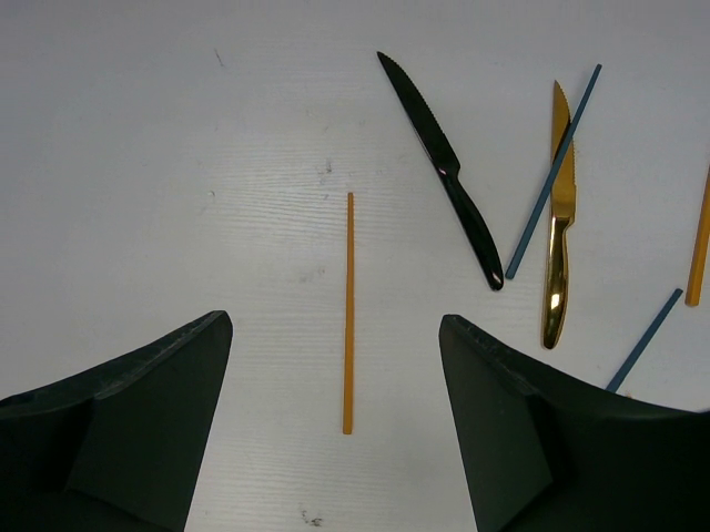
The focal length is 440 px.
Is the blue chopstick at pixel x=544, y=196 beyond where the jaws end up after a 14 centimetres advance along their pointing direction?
Yes.
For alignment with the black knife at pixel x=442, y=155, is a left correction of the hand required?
No.
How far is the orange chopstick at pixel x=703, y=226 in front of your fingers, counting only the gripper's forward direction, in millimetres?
164 millimetres more.
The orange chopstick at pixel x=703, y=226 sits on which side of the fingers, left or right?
I'm going with right.
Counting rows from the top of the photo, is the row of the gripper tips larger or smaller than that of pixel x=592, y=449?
The row number is smaller for the gripper tips.
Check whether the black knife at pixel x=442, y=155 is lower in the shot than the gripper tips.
No.
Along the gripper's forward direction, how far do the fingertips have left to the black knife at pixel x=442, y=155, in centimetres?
Approximately 21 centimetres.
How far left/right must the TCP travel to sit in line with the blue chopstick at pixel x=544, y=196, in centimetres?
I'd say 16 centimetres right.
